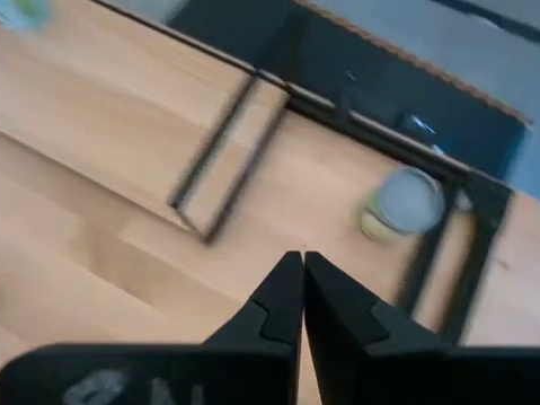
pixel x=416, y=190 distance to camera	36.6 cm
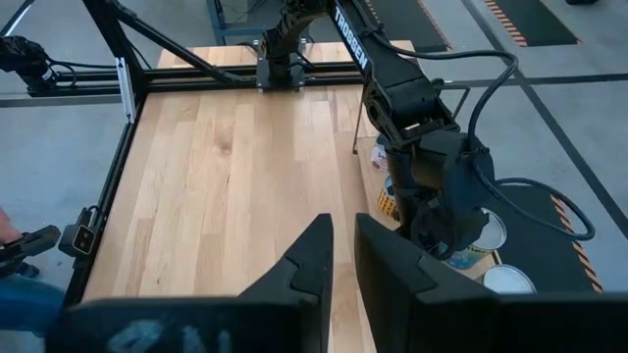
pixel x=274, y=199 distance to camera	65.8 cm
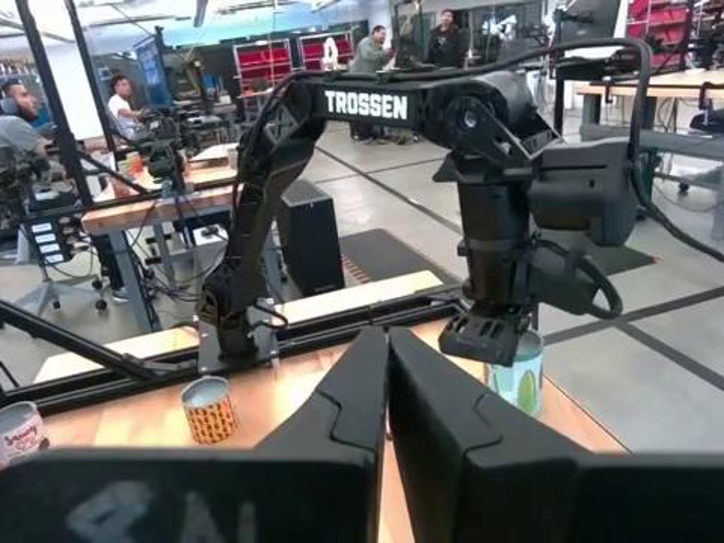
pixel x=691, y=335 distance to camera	217.9 cm
